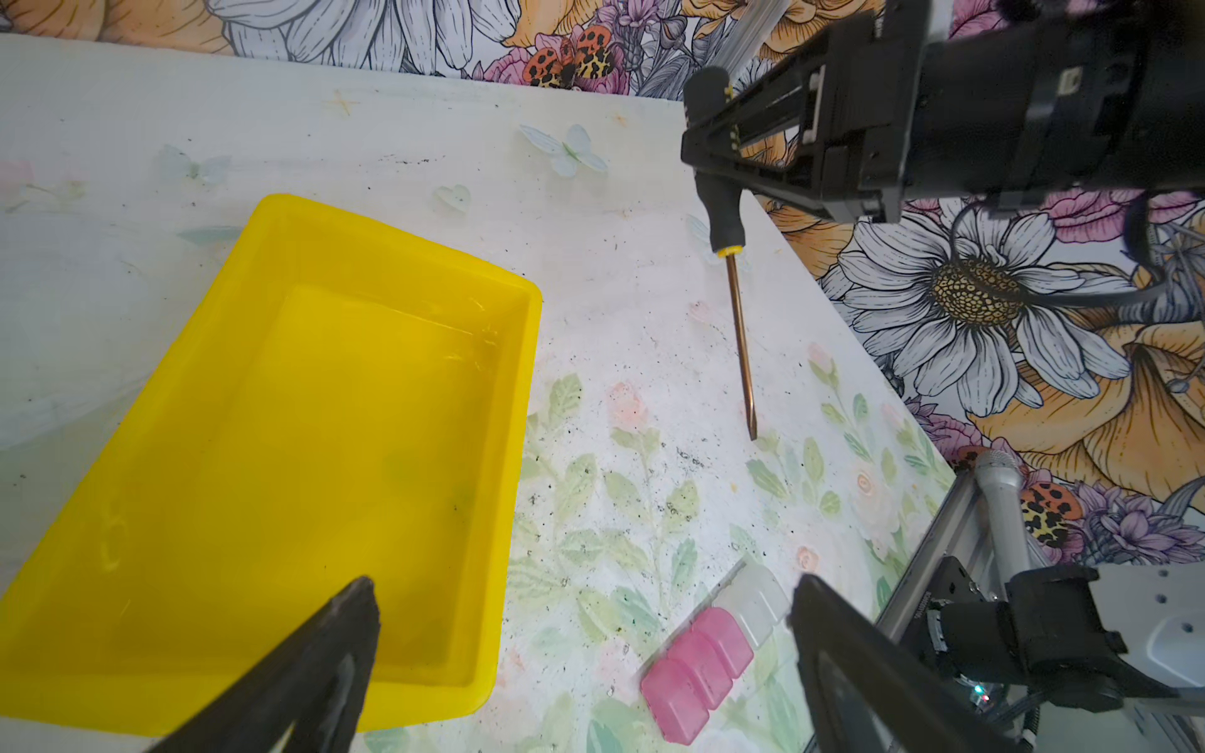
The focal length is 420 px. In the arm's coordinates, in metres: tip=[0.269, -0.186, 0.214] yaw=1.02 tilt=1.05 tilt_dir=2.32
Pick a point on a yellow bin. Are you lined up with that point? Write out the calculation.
Yellow bin: at (311, 456)
Where the gripper would land, going straight down: (469, 616)
Gap right in the image ≈ -0.095 m
Gap up in the image ≈ 0.080 m
Image right, in the arm's axes = (cos(yaw), sin(yaw)) = (cos(1.02), sin(1.02)) = (0.523, 0.852)
Image up, in the arm's axes = (-sin(yaw), cos(yaw)) = (-0.852, 0.523)
Move = gap right * image right + gap up * image up = -0.095 * (0.523, 0.852) + 0.080 * (-0.852, 0.523) = (-0.118, -0.039) m
New position = tip + move = (0.269, -0.186) + (-0.118, -0.039) = (0.151, -0.225) m
Distance to move = sqrt((-0.118)^2 + (-0.039)^2) = 0.124 m
Lined up (within 0.02 m)? 0.124 >= 0.02, so no
